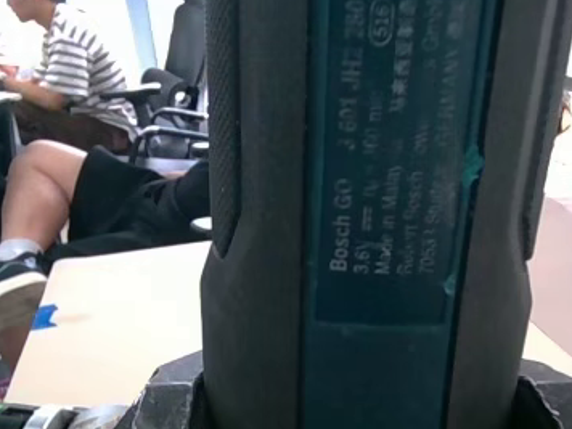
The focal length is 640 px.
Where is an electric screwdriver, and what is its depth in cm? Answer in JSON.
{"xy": [389, 50], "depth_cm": 5.5}
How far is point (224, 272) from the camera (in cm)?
6.6
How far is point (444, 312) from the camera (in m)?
0.061
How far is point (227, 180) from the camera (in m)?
0.062
